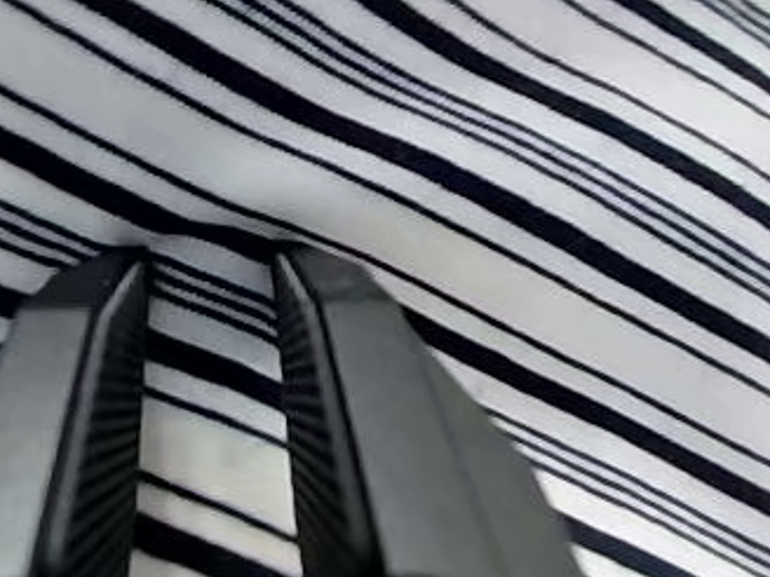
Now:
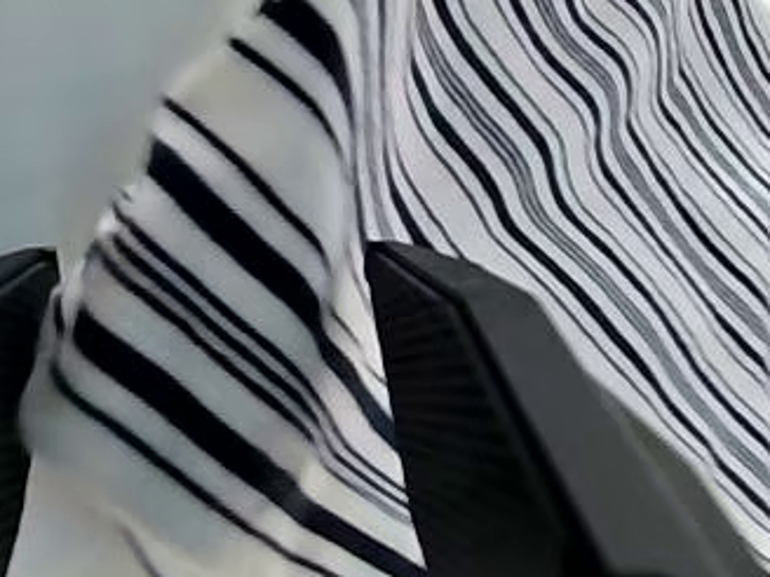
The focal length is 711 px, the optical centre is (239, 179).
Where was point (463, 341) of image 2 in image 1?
on the gripper
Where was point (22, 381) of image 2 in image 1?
on the gripper
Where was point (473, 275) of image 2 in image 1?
on the gripper
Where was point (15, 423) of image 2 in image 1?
on the gripper
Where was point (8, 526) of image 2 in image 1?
on the gripper
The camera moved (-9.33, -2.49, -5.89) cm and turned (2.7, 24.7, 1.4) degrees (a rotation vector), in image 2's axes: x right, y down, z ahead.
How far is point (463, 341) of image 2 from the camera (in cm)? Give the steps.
Match in image 1: it moves with the camera, so can't triangulate
Depth by eye ≈ 6.9 cm
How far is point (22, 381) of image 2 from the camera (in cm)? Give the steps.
Match in image 1: it moves with the camera, so can't triangulate
Depth by eye ≈ 8.2 cm
